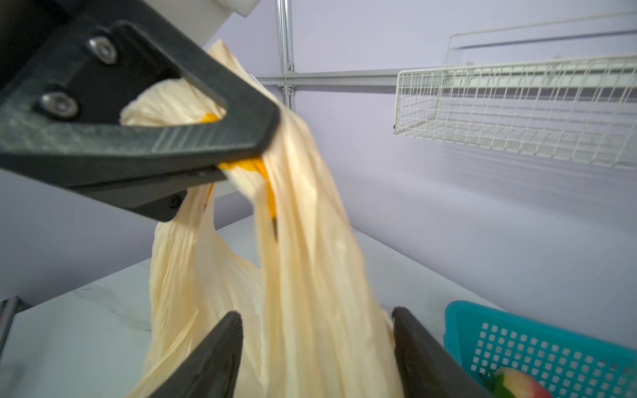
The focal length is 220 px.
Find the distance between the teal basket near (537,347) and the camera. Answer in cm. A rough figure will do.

29 centimeters

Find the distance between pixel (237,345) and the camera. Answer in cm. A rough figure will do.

9 centimeters

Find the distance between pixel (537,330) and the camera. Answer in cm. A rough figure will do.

29 centimeters

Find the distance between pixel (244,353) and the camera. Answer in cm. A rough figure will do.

21 centimeters

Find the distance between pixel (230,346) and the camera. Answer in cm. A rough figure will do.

8 centimeters

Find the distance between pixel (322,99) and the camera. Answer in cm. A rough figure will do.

66 centimeters

